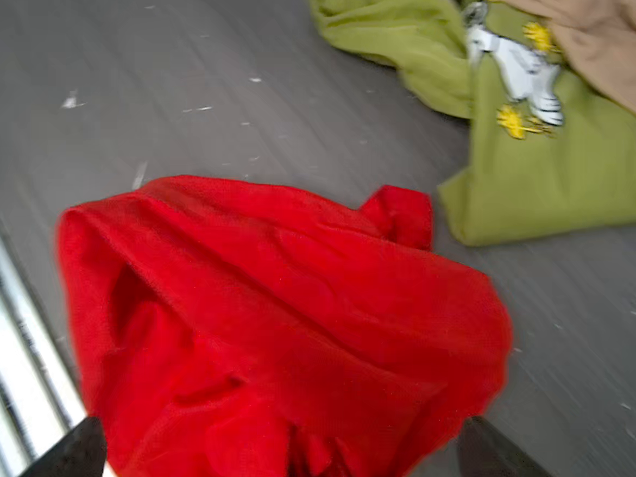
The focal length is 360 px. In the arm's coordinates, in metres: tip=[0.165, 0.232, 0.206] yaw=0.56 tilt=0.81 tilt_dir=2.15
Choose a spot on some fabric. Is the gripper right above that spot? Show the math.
Fabric: pixel (289, 351)
Going straight down, the gripper lands at: (286, 392)
Error right in the image ≈ 0.002 m
Error up in the image ≈ 0.021 m
Image right, in the arm's axes = (cos(yaw), sin(yaw)) = (cos(0.56), sin(0.56)) = (0.847, 0.531)
Image up, in the arm's axes = (-sin(yaw), cos(yaw)) = (-0.531, 0.847)
Move = error right × image right + error up × image up = 0.002 × (0.847, 0.531) + 0.021 × (-0.531, 0.847) = (-0.009, 0.019) m
Goal = tip + move = (0.165, 0.232) + (-0.009, 0.019) = (0.156, 0.251) m
Length of the move = √((-0.009)² + 0.019²) = 0.021 m
Lined up (within 0.02 m)? 0.021 ≥ 0.02, so no
